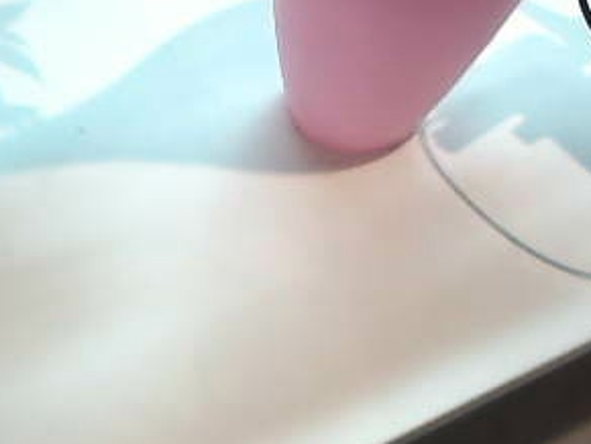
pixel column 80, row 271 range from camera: 45.4 cm
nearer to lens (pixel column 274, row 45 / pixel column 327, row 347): pixel column 327, row 347
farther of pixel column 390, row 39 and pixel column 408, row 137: pixel column 408, row 137
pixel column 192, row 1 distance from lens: 57.5 cm
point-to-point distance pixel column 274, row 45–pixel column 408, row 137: 10.2 cm
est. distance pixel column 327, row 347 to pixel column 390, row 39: 15.2 cm
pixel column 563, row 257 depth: 51.6 cm
